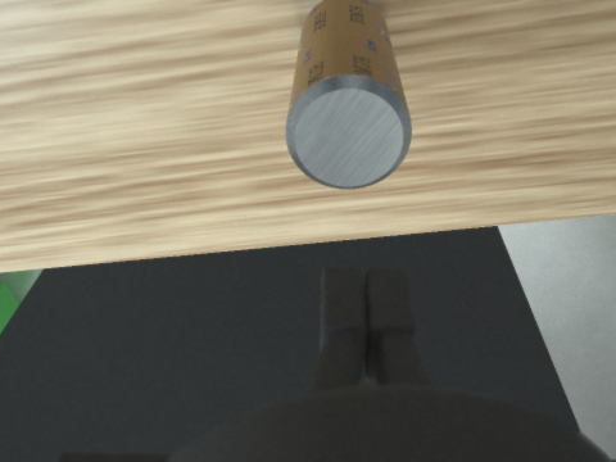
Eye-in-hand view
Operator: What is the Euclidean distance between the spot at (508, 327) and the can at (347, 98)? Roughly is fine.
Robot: 0.66 m
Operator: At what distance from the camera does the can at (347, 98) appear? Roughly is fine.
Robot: 0.21 m
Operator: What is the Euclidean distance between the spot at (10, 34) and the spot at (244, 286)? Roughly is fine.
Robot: 0.64 m
